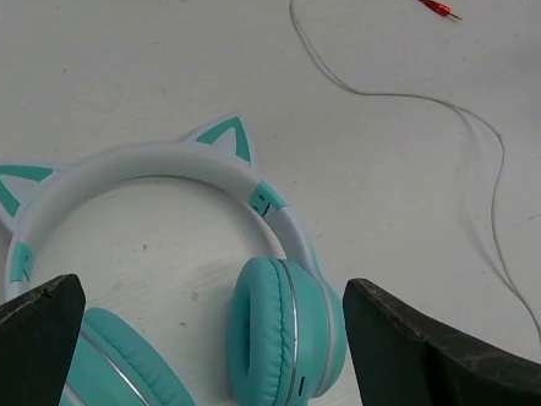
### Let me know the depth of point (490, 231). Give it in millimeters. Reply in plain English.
Point (490, 231) sits 407 millimeters from the camera.

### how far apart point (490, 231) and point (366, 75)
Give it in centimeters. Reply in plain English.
The vector from point (490, 231) to point (366, 75) has a length of 16.5 centimeters.

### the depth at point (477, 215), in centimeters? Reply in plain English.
The z-distance from the camera to point (477, 215) is 40.9 centimeters.

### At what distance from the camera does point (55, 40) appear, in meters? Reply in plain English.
Seen from the camera, point (55, 40) lies at a depth of 0.334 meters.

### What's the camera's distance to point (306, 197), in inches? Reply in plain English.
In this image, the depth of point (306, 197) is roughly 14.1 inches.

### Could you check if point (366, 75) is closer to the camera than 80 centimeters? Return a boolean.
true

